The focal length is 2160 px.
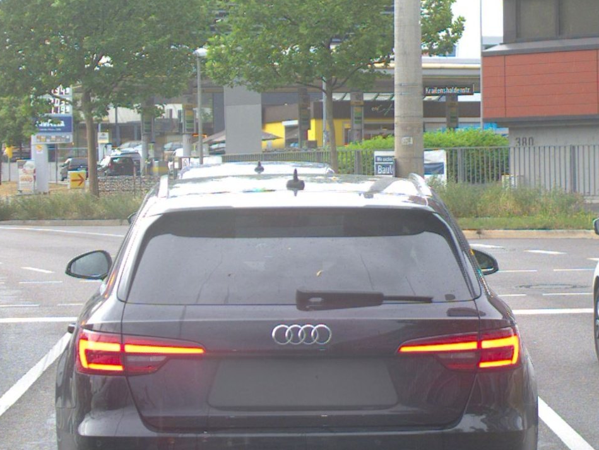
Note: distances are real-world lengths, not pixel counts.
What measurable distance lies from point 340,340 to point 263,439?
42cm

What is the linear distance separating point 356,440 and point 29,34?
2034 inches

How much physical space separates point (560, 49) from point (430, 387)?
55.9m

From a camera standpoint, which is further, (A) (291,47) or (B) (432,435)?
(A) (291,47)

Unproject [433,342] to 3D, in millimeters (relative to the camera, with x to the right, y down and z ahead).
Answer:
(454, 393, 7318)

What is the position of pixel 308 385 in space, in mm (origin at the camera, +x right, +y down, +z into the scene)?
(29, 539, 7331)

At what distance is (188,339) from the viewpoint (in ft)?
24.1

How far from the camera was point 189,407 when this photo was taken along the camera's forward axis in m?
7.34

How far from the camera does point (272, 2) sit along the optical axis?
1882 inches

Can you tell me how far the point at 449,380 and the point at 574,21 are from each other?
5642 centimetres

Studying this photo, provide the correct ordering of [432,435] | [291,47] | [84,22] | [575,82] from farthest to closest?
[575,82], [84,22], [291,47], [432,435]

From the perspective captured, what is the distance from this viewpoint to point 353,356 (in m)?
7.30

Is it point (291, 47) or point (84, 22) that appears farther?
point (84, 22)

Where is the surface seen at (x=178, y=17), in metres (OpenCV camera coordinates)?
(-3.10, -5.31, 55.68)

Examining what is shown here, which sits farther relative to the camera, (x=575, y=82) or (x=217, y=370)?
(x=575, y=82)

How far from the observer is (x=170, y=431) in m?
7.29

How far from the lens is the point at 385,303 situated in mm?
7327

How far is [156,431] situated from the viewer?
24.0 feet

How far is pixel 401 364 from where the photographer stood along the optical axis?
733 centimetres

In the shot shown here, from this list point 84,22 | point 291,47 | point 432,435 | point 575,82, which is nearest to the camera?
point 432,435

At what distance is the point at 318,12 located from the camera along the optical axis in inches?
1989

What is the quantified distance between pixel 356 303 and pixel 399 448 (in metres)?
0.51

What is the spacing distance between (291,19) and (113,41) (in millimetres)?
7416
